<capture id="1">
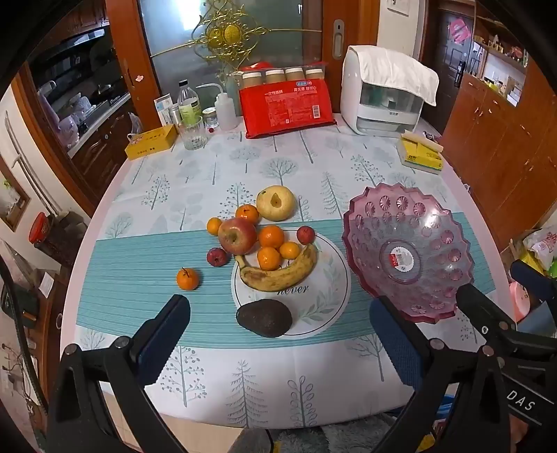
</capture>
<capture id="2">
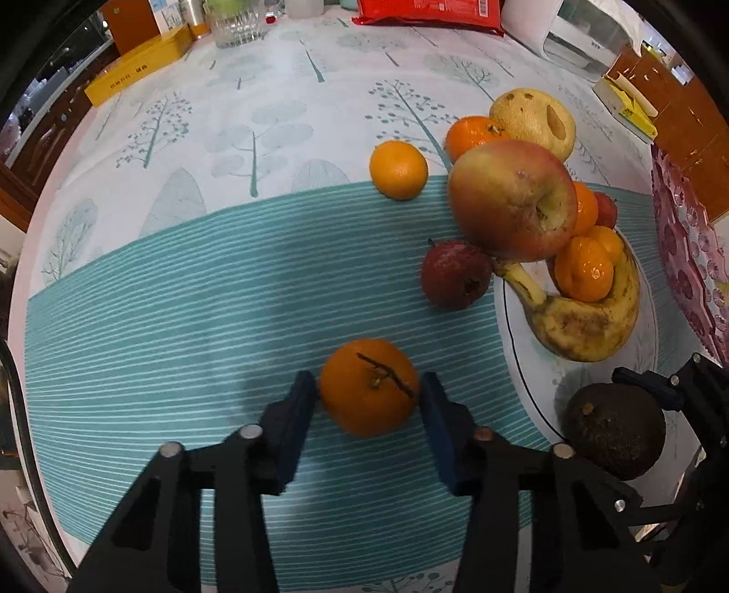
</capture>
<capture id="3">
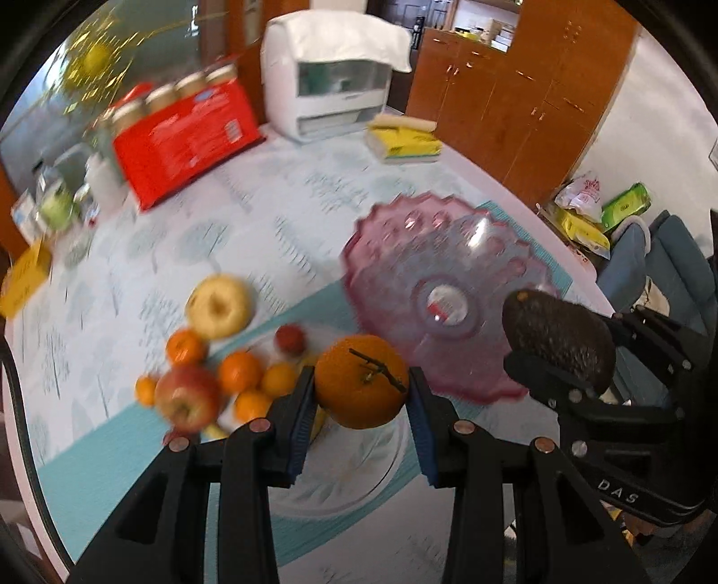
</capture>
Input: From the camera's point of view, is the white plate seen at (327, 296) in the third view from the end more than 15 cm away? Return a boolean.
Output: True
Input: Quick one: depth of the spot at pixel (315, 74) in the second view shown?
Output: About 19.2 cm.
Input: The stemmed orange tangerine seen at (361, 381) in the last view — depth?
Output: About 9.6 cm.
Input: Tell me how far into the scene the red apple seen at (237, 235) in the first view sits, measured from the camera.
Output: About 34.5 cm.
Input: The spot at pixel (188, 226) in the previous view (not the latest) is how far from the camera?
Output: About 14.4 cm.
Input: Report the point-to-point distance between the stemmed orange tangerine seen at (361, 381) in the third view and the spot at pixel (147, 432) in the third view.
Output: About 28.4 cm.
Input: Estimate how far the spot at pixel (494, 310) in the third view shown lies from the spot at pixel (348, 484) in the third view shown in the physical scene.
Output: About 27.6 cm.
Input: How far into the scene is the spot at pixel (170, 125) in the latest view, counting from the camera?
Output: About 31.2 cm.
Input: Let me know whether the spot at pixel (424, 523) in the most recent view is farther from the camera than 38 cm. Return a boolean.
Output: False
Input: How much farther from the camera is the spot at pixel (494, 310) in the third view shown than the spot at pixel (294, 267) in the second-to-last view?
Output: 19.4 cm.
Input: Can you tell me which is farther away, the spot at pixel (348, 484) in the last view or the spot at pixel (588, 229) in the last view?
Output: The spot at pixel (588, 229) in the last view.
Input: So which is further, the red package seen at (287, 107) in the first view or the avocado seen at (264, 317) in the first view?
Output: The red package.
